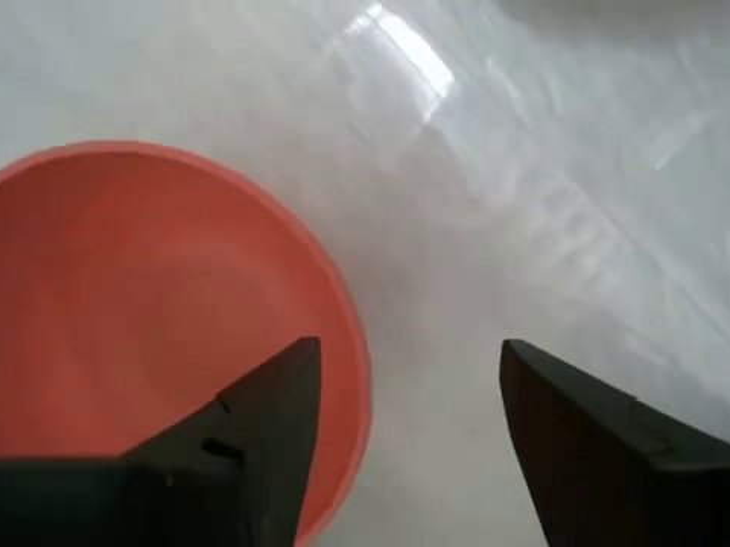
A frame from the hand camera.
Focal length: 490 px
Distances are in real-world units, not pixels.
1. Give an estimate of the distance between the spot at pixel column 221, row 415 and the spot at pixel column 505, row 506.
195 millimetres
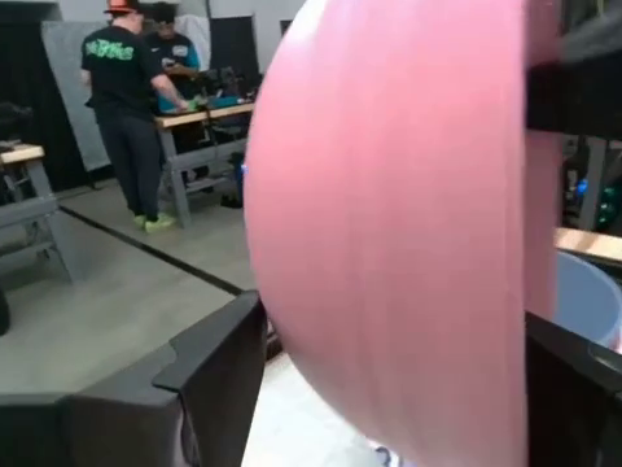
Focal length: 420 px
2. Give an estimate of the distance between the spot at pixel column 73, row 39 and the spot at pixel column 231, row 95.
1641 millimetres
